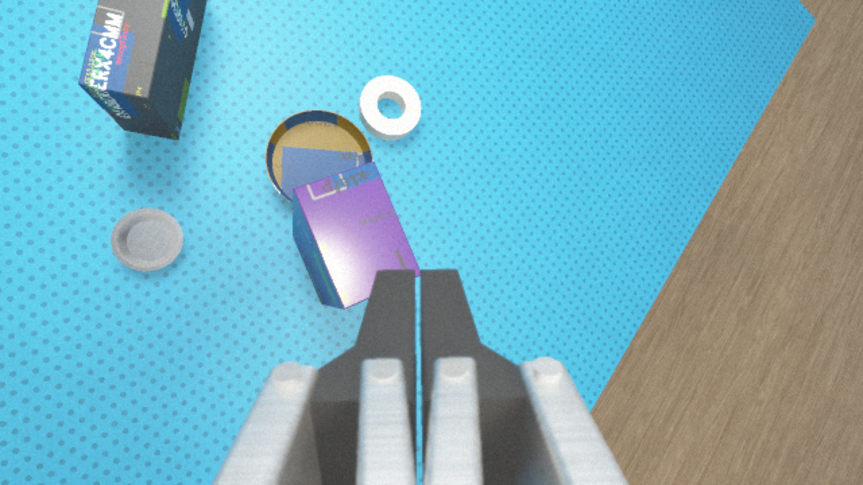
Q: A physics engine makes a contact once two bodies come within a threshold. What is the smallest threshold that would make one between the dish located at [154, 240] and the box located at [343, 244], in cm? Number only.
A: 9.8
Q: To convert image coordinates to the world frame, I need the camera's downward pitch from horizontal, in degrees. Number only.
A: 72
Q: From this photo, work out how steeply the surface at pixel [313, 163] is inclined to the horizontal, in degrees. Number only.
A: 0
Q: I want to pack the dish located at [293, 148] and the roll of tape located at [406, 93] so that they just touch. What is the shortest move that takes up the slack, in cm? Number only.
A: 1.3
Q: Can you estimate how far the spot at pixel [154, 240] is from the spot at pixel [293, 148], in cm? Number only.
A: 15.6
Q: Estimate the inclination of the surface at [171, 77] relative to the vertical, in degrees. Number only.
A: 0
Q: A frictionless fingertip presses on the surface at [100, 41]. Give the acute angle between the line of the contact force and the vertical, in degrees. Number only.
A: 0
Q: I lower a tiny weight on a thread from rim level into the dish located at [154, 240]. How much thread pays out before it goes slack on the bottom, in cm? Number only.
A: 0.8
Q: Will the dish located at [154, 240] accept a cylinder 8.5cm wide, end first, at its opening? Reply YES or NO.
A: NO
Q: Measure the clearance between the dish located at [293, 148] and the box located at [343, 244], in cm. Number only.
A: 0.7
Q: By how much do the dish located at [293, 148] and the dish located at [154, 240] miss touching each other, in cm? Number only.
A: 9.2
